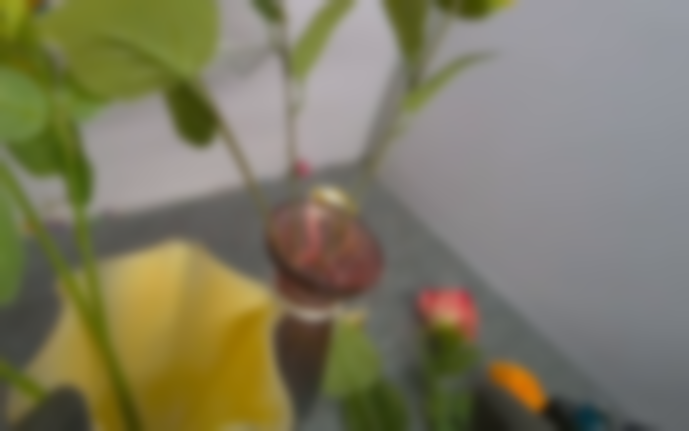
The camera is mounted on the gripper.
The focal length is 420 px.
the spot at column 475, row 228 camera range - 30.0 inches
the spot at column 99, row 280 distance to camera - 9.5 inches
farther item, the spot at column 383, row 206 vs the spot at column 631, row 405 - the spot at column 383, row 206
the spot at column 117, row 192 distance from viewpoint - 22.4 inches
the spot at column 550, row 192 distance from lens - 26.6 inches
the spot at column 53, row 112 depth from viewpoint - 7.4 inches
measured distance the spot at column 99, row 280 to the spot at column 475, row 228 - 25.0 inches
